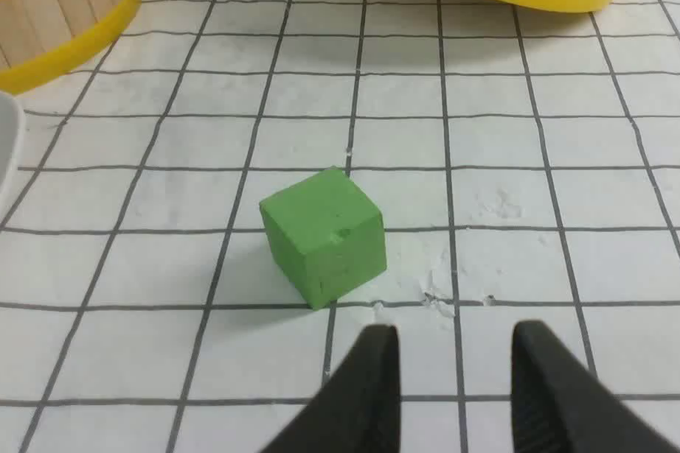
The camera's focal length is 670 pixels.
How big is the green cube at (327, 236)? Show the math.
Actual size ≈ 4.8 cm
Edge pixels: (295, 184), (358, 286)
Size in pixels = sqrt((358 - 295)^2 + (286 - 184)^2) = 120 px
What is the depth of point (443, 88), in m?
0.371
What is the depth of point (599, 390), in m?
0.091
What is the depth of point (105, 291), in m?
0.267
